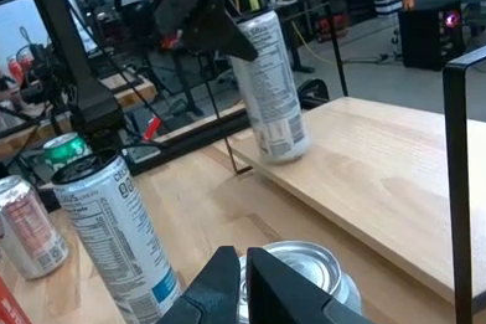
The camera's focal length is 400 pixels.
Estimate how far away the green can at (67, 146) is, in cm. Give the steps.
Actual span ~ 6.9 cm
Edge pixels: (45, 159), (82, 139)
Span in the image = sqrt((82 - 45)**2 + (159 - 139)**2) = 42 px
Distance = focal length * actual span / span in the image = 400 * 6.9 / 42 = 65.7 cm
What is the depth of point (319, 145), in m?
0.472
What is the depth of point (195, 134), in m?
0.770
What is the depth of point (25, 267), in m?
0.543
